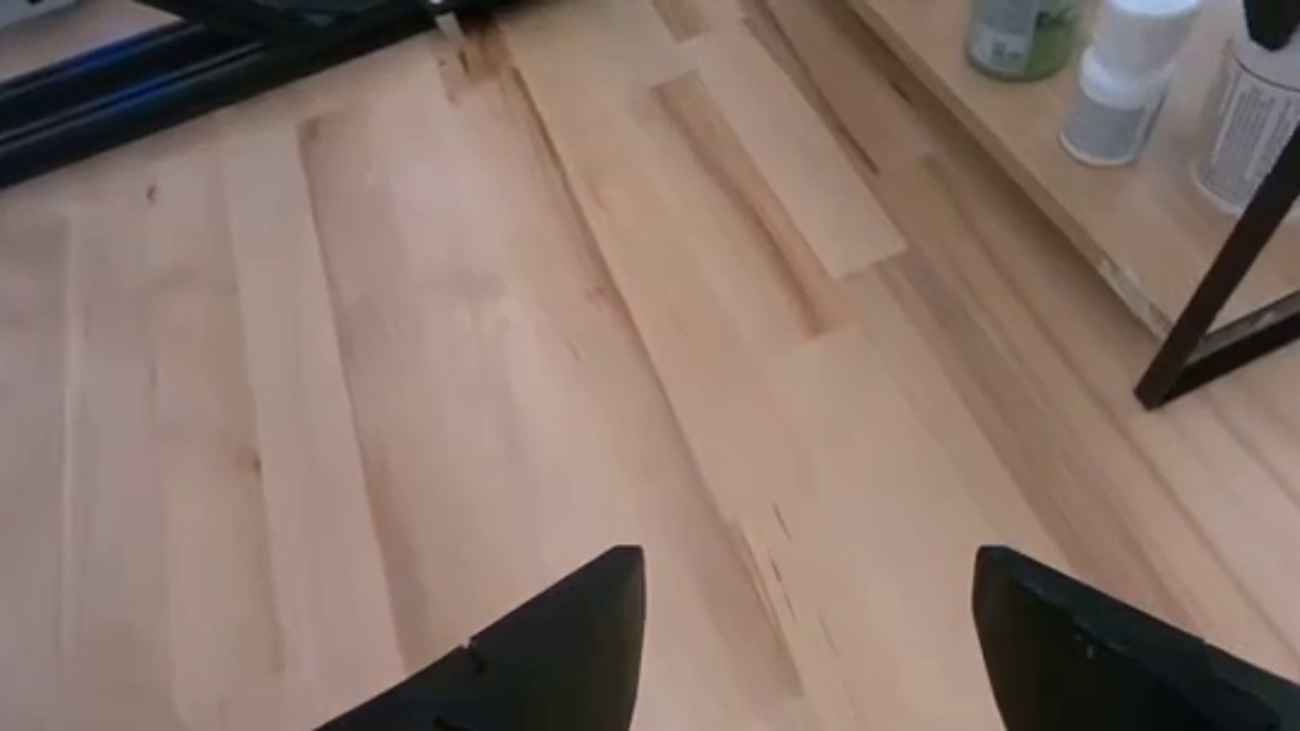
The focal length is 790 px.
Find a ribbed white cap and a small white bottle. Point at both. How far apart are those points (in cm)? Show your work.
Ribbed white cap: at (1141, 59), depth: about 28.6 cm
Small white bottle: at (1107, 119), depth: about 30.9 cm
Difference in the image plane: about 1.3 cm
Depth difference = 30.9 - 28.6 = 2.3 cm
Total distance = sqrt(difference in the image plane^2 + depth difference^2) = sqrt(1.3^2 + 2.3^2) = 2.6 cm
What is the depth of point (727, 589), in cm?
30.7
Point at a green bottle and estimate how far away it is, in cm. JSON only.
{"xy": [1005, 56], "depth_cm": 34.8}
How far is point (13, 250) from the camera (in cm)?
44.8
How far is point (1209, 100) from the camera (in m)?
0.28
